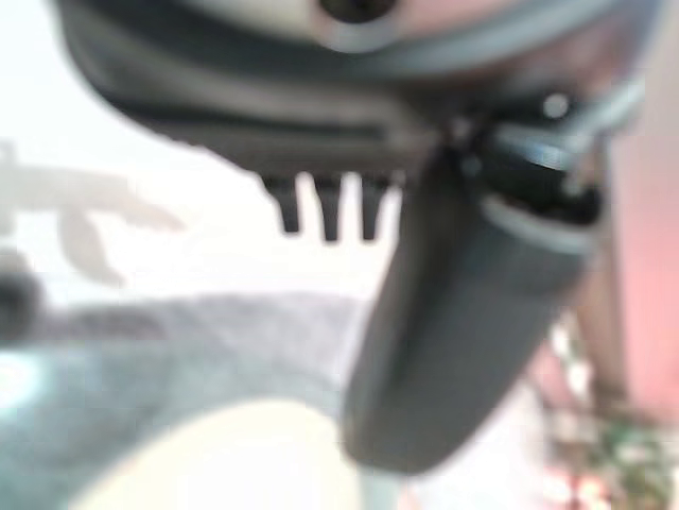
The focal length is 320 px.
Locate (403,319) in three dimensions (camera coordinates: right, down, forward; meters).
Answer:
(0.008, 0.009, 0.054)

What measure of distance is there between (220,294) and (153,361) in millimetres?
77

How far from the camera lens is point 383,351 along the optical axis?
6.0 cm

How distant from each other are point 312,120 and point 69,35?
34 mm

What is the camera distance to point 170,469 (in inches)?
4.82

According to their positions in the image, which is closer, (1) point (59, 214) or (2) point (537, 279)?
(2) point (537, 279)

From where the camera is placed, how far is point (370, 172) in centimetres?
6.9

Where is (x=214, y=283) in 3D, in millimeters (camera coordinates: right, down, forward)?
(-97, 11, 221)

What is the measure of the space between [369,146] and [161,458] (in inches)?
5.44

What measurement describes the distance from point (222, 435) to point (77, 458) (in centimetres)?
5.0

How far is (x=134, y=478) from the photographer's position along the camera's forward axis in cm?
11.4

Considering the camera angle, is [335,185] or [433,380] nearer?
[433,380]

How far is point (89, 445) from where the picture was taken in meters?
0.110

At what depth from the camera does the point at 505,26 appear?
3.7 cm

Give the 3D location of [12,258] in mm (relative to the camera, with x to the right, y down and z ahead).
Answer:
(-175, -4, 162)

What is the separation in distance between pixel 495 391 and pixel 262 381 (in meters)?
0.149

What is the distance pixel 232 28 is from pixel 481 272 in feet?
0.144

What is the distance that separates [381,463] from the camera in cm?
7.8

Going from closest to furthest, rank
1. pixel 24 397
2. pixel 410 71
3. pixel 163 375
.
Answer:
pixel 410 71 < pixel 24 397 < pixel 163 375

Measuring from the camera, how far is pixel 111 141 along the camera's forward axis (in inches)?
8.57

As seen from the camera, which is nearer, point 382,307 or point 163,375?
point 382,307

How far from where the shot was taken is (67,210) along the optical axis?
0.626 ft

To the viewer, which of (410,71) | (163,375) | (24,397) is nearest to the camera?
(410,71)
